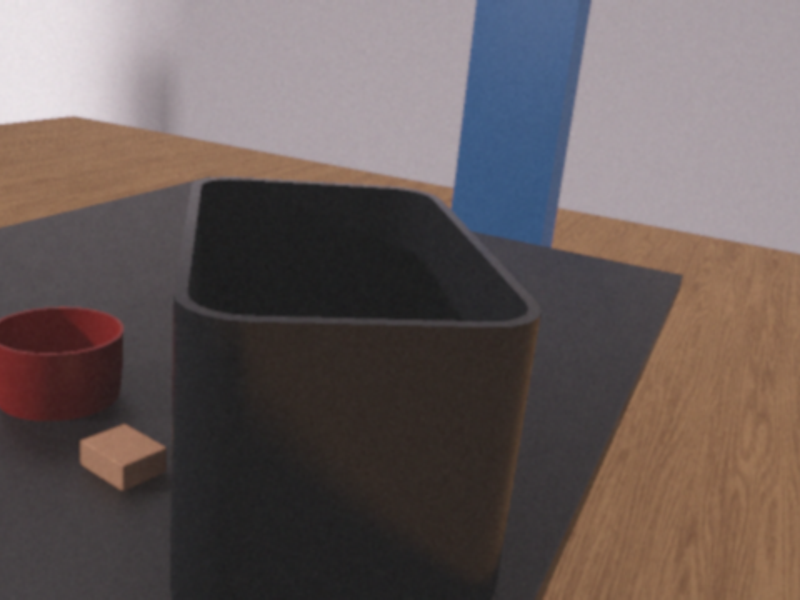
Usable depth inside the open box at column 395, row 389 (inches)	8
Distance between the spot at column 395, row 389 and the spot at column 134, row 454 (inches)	11
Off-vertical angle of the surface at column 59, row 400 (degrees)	5
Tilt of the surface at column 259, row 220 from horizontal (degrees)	90
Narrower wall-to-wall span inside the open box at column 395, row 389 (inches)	8
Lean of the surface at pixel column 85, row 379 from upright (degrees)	2
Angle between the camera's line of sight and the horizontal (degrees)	20
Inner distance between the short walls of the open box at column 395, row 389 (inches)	14
